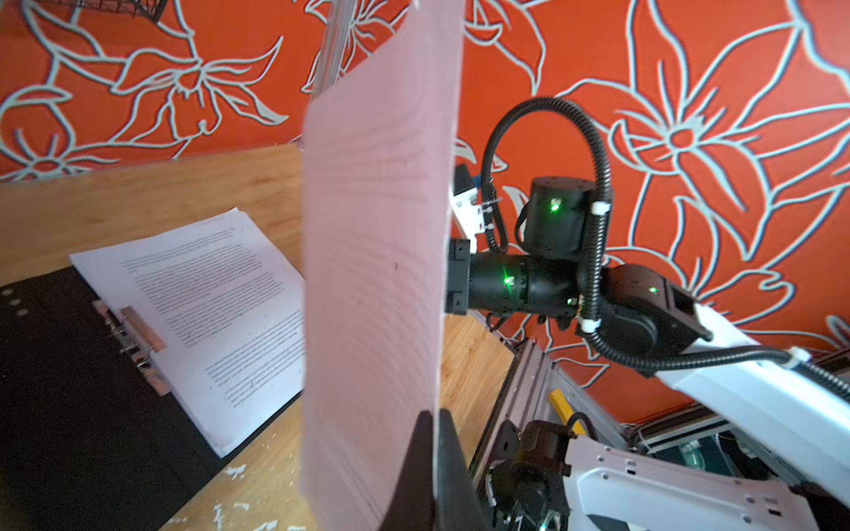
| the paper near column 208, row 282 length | 306mm. |
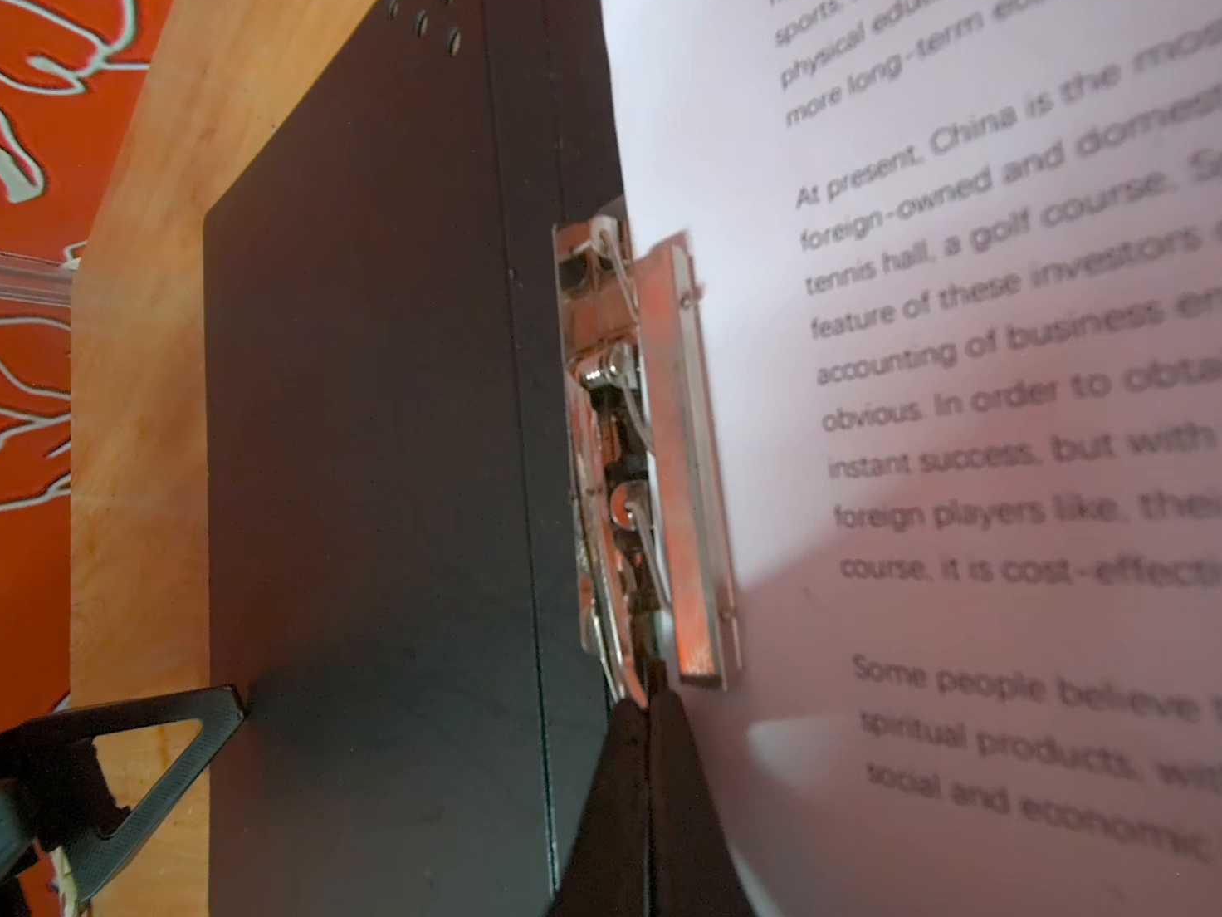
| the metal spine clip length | 80mm. |
